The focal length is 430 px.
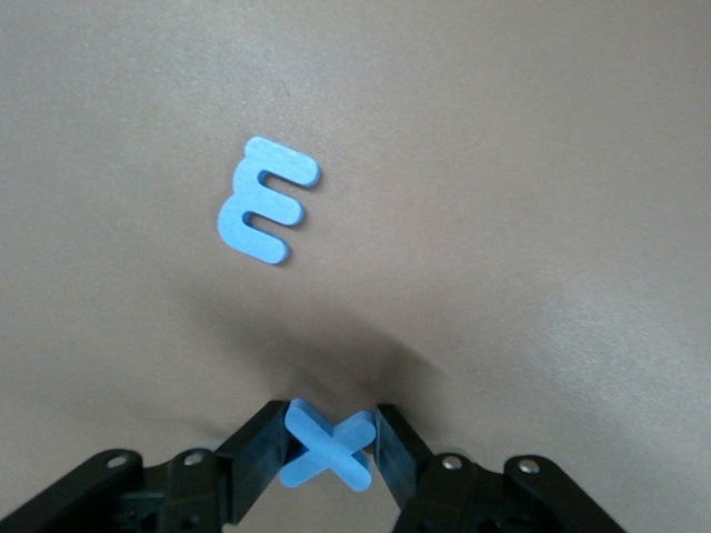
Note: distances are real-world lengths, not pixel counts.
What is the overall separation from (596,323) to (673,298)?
28 millimetres

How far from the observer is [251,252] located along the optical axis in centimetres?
13.9

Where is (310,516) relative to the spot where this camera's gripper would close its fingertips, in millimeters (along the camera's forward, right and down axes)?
(-6, -8, 28)

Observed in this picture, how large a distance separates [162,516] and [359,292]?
0.084 meters

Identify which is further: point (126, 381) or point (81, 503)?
point (126, 381)

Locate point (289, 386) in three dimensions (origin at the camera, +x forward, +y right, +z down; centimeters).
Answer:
(15.2, -2.5, 4.1)

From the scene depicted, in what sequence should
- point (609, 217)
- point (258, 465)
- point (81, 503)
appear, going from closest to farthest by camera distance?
1. point (81, 503)
2. point (258, 465)
3. point (609, 217)

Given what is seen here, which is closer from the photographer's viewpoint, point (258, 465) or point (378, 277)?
point (258, 465)

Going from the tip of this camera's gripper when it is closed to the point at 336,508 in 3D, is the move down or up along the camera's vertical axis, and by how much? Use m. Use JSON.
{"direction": "down", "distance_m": 0.025}

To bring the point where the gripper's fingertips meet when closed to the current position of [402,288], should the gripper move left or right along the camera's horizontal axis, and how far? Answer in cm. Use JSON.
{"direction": "right", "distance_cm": 2.5}

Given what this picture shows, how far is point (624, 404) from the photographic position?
0.499 feet

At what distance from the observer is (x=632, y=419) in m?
0.153

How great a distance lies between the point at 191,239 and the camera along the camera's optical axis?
14.6 centimetres

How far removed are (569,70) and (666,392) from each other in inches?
4.59

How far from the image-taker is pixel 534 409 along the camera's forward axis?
0.153 meters

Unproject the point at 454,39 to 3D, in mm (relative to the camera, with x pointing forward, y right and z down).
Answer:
(138, 31, -75)

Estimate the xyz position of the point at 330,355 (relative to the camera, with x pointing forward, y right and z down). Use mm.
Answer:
(151, -10, 30)

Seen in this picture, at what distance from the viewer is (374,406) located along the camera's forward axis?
0.501 feet

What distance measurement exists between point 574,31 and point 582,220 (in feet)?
0.200

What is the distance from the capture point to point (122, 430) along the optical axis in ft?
0.506

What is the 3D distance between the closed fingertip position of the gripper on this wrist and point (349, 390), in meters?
0.025

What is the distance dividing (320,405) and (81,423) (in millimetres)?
87

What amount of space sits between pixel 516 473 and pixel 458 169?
0.092 metres

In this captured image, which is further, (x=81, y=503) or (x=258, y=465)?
(x=258, y=465)

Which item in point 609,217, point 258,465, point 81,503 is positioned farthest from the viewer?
point 609,217

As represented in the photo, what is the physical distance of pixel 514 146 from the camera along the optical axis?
14.2cm

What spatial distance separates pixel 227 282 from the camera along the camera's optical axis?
148mm
